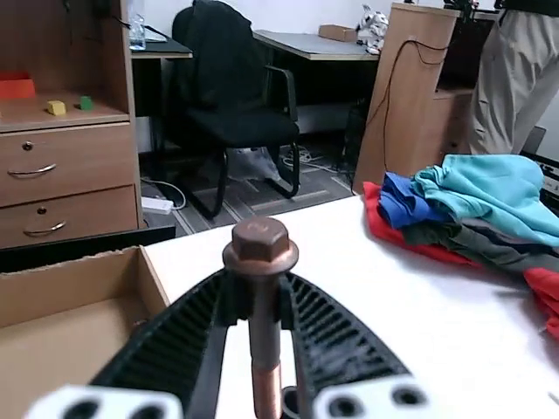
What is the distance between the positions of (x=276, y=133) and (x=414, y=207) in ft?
5.190

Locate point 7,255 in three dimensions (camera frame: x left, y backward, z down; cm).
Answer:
(71.3, -103.4, 12.0)

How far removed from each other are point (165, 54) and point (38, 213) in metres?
0.742

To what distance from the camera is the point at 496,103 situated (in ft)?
5.745

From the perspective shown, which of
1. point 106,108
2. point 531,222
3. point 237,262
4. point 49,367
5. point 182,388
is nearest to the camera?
point 182,388

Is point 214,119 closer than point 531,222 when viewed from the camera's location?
No

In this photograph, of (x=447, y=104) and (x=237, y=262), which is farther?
(x=447, y=104)

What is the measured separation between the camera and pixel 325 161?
2858mm

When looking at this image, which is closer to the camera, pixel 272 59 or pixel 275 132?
pixel 275 132

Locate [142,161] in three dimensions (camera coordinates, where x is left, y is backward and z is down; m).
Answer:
(0.794, -2.287, -0.275)

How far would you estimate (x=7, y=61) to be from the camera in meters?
1.158

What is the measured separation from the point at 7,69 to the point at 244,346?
1255 mm

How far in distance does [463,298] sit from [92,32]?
115.9 cm

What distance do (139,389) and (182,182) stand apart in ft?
7.268

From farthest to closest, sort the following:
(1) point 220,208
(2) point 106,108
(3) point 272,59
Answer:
(3) point 272,59, (1) point 220,208, (2) point 106,108

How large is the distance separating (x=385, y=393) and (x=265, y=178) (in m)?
2.391

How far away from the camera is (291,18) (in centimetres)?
244.2

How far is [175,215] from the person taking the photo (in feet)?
6.451

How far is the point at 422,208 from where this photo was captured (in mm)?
459

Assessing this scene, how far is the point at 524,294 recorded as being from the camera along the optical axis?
0.437m

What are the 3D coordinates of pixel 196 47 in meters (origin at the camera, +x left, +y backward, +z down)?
(0.397, -1.876, -0.768)

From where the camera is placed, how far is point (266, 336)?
0.134 metres

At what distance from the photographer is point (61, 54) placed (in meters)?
1.219
